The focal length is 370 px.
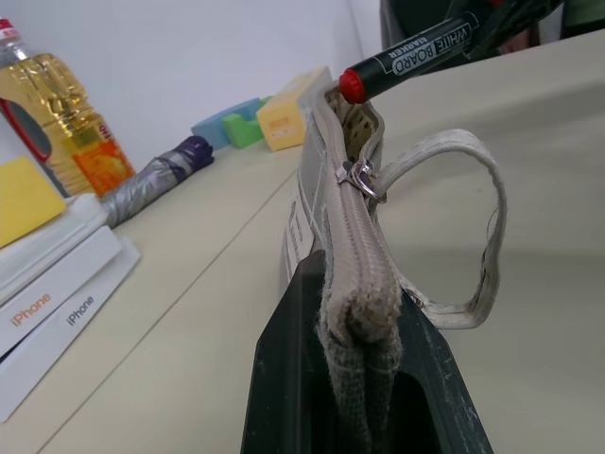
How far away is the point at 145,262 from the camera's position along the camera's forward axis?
0.37 metres

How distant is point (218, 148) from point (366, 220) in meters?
0.63

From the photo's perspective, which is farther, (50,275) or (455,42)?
(50,275)

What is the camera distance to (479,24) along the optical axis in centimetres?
19.4

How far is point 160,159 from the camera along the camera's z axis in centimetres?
55.7

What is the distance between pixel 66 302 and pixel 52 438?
0.12 m

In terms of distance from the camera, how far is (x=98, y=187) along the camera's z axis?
543 mm

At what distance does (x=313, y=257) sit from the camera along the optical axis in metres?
0.09

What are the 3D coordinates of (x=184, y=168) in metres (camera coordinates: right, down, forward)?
(-0.178, -0.091, 0.566)

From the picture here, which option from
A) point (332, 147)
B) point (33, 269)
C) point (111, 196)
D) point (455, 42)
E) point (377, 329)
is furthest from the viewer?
point (111, 196)

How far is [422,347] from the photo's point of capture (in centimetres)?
6.5

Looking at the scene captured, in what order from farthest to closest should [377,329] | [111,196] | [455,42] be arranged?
[111,196] → [455,42] → [377,329]

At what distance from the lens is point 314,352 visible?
0.06 m

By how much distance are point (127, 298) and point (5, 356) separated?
9.1 cm

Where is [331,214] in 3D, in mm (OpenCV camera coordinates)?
(6, -3, 76)

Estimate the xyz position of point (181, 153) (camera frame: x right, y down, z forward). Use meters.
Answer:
(-0.184, -0.115, 0.570)

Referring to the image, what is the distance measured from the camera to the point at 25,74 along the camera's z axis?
1.607ft

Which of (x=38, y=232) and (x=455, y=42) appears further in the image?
(x=38, y=232)

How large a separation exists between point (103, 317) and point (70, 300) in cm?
2.9

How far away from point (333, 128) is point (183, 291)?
0.22 m

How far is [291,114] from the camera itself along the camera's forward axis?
498 mm

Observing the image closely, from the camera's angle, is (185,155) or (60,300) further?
(185,155)

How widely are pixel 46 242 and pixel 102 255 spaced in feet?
0.16
